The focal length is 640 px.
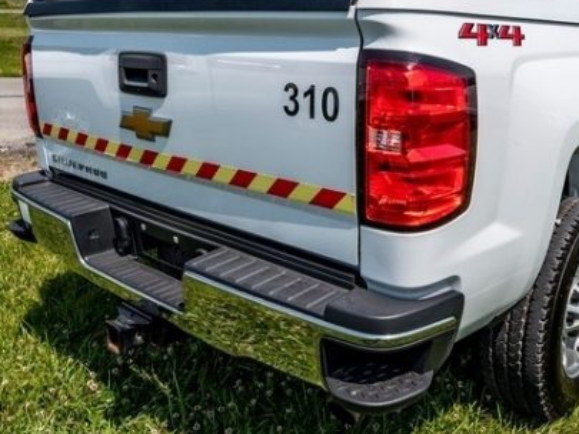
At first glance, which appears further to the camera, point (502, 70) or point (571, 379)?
point (571, 379)

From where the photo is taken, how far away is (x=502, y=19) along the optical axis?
73.6 inches

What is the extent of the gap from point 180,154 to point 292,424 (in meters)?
1.13

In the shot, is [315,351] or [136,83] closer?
[315,351]

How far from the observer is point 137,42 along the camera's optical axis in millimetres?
2393

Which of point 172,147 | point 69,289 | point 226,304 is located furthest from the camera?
point 69,289

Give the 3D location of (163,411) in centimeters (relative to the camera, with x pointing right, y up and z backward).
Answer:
(-48, -77, -275)

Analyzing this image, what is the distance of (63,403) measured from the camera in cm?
283

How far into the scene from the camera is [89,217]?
8.63ft

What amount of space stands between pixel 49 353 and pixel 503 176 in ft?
7.42

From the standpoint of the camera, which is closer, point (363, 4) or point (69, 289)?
point (363, 4)

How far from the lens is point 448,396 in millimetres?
2672

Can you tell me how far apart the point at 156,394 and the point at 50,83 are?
4.64ft

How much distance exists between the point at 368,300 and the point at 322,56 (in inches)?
27.3

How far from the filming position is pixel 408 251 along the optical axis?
1.73 metres

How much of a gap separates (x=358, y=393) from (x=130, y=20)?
1560 mm

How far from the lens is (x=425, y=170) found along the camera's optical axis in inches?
65.8

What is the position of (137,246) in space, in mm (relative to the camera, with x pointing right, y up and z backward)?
(-583, -105, -2677)

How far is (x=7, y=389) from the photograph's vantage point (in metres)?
2.94

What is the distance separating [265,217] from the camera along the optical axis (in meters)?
2.08

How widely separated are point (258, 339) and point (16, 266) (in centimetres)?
263

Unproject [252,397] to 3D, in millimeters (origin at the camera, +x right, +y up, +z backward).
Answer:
(-134, -733, -2767)

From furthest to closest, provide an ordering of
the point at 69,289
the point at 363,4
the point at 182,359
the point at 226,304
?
1. the point at 69,289
2. the point at 182,359
3. the point at 226,304
4. the point at 363,4
